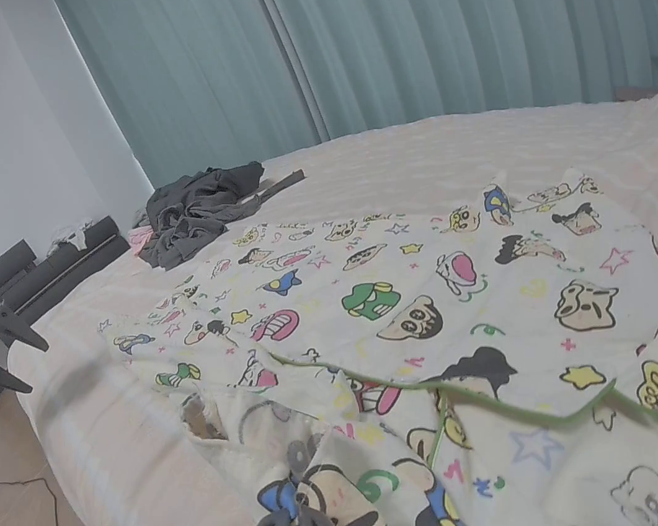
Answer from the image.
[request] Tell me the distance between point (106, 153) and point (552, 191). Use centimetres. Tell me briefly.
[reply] Straight-line distance, point (106, 153) to point (552, 191): 279.1 centimetres.
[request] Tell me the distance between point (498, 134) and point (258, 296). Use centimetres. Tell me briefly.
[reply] Straight-line distance, point (498, 134) to point (258, 296): 69.9 centimetres.
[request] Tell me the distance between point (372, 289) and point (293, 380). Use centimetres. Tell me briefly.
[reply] Straight-line distance, point (372, 289) to point (293, 380): 13.4 centimetres.
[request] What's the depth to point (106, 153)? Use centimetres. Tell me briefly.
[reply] Seen from the camera, point (106, 153) lies at a depth of 217.9 centimetres.
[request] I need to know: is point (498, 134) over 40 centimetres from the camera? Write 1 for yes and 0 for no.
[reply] 1
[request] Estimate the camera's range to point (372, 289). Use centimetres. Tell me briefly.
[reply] The camera is separated from point (372, 289) by 29.2 centimetres.
